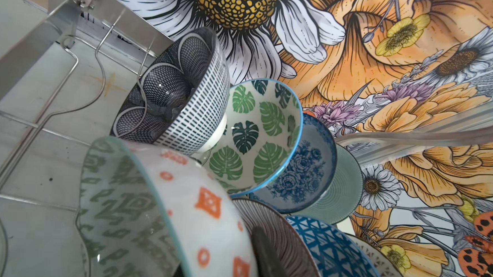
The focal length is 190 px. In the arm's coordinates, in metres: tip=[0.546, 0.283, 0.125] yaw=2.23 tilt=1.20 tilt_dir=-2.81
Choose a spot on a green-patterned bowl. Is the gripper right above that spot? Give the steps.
Green-patterned bowl: pixel (254, 149)
Spot straight below the gripper: (144, 253)
Error right in the image ≈ 0.077 m
Error up in the image ≈ 0.093 m
Image right, in the arm's axes = (cos(yaw), sin(yaw)) = (cos(2.23), sin(2.23)) = (-0.612, 0.790)
Image up, in the arm's axes = (-sin(yaw), cos(yaw)) = (-0.790, -0.612)
Move = error right × image right + error up × image up = 0.077 × (-0.612, 0.790) + 0.093 × (-0.790, -0.612) = (-0.121, 0.004) m
New position = tip + move = (0.546, 0.283) + (-0.121, 0.004) = (0.425, 0.287) m
Length of the move = √((-0.121)² + 0.004²) = 0.121 m
Lined up (within 0.02 m)? 0.121 ≥ 0.02, so no
